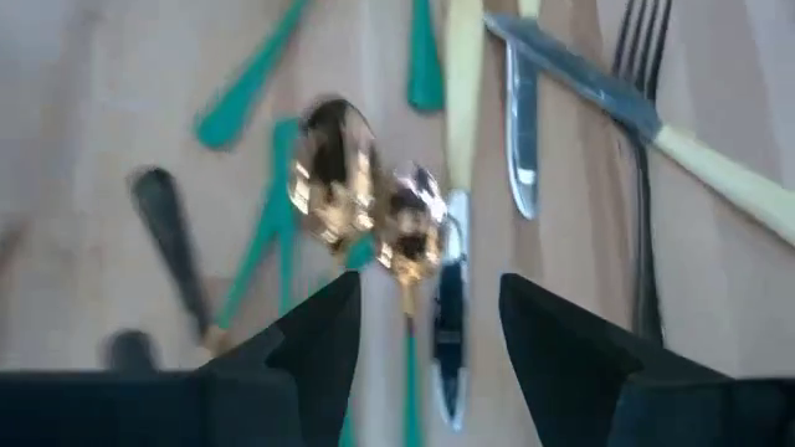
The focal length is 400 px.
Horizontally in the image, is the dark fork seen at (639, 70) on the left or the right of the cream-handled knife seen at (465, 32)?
right
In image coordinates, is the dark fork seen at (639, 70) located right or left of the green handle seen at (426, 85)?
right
